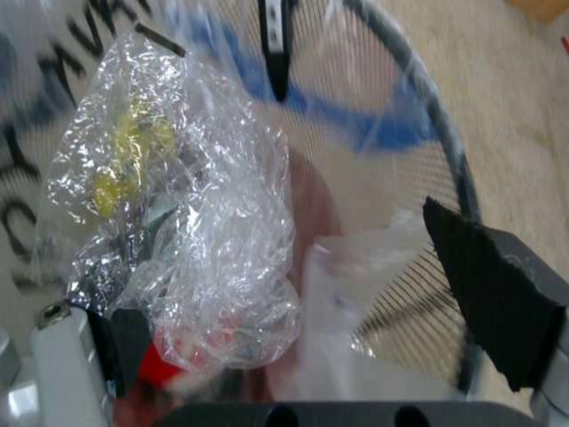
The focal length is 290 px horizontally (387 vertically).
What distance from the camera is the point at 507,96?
3.107 feet

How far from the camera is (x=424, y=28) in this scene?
32.72 inches

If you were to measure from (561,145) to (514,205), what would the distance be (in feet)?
1.393

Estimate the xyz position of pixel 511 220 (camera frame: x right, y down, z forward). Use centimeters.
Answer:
(64.7, 1.1, 80.9)

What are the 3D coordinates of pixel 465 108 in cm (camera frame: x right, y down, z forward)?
(53.0, -23.2, 83.0)

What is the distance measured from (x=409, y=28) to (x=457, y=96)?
204 millimetres

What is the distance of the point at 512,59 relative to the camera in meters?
1.017

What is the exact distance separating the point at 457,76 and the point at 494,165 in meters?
0.221

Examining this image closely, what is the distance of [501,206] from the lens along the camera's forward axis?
80.5cm

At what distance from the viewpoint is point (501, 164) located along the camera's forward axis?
84.6 cm

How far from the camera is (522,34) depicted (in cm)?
109.2

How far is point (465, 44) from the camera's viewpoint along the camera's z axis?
905 mm

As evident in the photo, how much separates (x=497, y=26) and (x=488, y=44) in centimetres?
11.7

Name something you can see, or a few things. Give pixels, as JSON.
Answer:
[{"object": "crumpled clear wrapper", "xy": [195, 236]}]

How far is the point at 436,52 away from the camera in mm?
829
